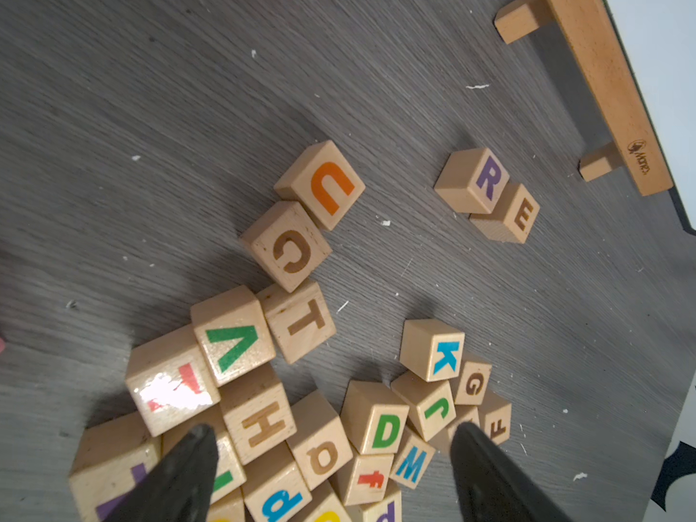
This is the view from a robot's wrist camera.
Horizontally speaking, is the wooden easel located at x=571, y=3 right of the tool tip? Yes
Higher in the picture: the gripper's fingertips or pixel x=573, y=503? The gripper's fingertips
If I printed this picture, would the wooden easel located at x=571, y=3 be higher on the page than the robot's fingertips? Yes
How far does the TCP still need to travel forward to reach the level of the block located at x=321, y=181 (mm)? 88mm
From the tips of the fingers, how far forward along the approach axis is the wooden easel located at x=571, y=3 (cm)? 16.3cm
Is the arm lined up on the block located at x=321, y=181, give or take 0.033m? No
